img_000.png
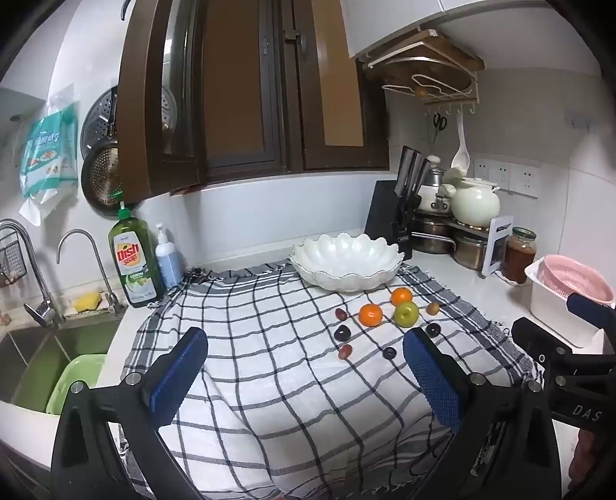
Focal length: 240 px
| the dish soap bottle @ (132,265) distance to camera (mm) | 460 |
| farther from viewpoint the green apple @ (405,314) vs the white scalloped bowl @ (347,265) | white scalloped bowl |
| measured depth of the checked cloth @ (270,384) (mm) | 304 |
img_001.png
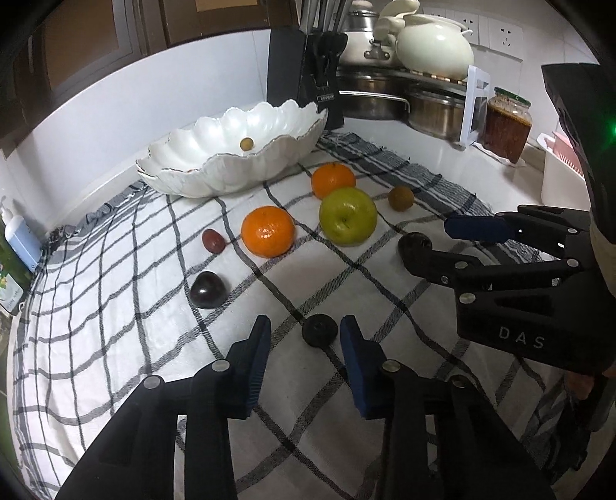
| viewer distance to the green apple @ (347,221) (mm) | 174 |
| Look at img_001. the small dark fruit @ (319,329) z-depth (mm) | 139 |
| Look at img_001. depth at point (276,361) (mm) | 139 |
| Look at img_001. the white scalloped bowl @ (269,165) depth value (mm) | 233 |
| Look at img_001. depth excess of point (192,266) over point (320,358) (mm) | 63 |
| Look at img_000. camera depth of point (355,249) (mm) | 686 |
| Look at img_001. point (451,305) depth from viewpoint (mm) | 148 |
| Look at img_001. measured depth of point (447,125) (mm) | 344 |
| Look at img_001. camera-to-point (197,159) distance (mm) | 355 |
